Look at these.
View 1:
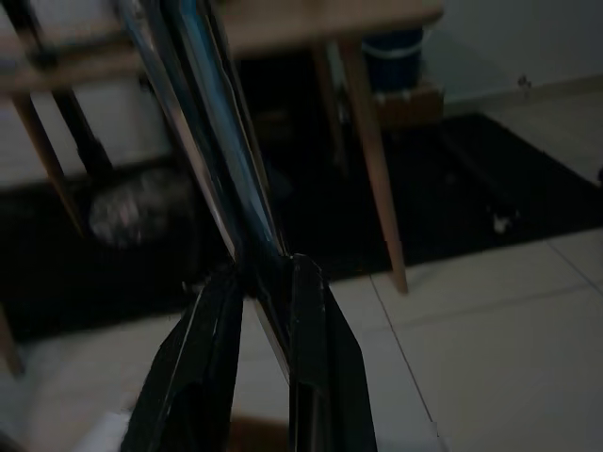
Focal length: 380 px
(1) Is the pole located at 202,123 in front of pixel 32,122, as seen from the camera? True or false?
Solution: true
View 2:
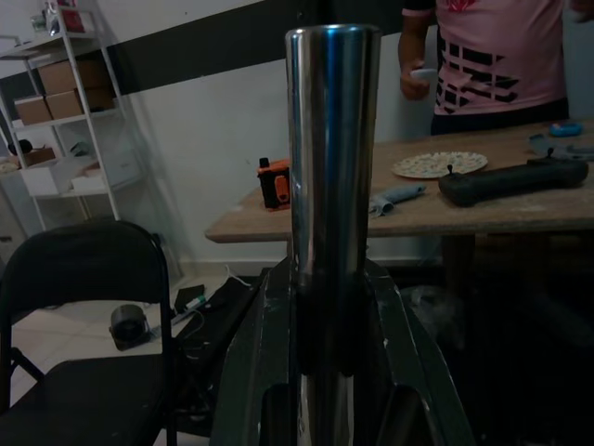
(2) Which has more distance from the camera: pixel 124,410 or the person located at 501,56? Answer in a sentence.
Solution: Of the person located at 501,56 and pixel 124,410, the one with the larger depth is the person located at 501,56.
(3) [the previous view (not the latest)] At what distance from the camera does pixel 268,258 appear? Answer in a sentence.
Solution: The estimated depth of pixel 268,258 from the camera is 3.8 inches.
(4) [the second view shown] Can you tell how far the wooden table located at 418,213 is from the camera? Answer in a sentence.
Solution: Along the camera's viewing axis, the wooden table located at 418,213 is 22.0 inches out.
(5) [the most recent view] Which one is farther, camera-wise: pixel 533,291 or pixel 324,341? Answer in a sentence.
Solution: In terms of distance to the camera, between pixel 533,291 and pixel 324,341 the larger belongs to pixel 533,291.
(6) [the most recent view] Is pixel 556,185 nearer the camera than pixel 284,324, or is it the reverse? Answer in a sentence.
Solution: Of pixel 556,185 and pixel 284,324, the shallower in depth is pixel 284,324.
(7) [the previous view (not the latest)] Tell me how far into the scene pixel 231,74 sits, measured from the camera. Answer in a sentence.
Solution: Seen from the camera, pixel 231,74 lies at a depth of 3.4 inches.
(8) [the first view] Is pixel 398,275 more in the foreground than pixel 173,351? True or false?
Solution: false
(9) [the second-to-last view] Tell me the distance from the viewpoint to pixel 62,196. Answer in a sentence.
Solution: From where the picture was taken, pixel 62,196 is about 48.3 inches away.
